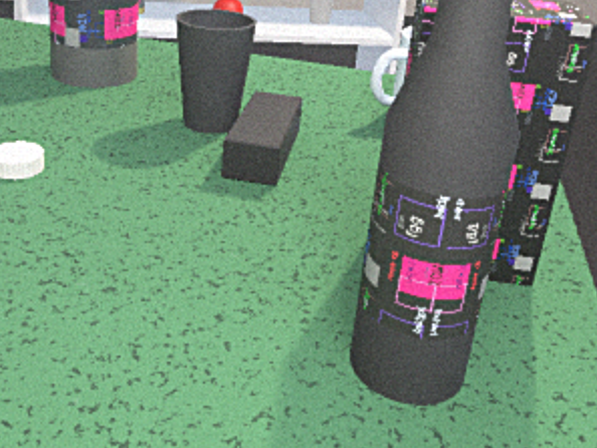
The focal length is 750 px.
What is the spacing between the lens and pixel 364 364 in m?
0.392

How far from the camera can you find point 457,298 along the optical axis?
0.358m

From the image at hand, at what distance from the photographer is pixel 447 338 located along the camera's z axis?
0.369m

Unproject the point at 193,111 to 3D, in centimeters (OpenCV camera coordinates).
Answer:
(-9.0, -9.8, 64.4)

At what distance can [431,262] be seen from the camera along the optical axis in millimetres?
347

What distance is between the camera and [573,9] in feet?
1.450

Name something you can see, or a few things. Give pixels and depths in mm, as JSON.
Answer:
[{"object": "block", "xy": [262, 139], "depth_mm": 569}, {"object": "cap", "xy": [17, 159], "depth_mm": 544}, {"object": "bottle", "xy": [443, 177], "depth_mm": 327}]

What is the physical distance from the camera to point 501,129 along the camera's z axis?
0.323 meters

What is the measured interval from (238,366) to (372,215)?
4.18 inches

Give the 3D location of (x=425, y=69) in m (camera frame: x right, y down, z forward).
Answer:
(0.055, -0.067, 0.323)

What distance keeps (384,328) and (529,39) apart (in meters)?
0.180

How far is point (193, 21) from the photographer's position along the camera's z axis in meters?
0.648

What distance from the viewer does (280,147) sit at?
562 millimetres
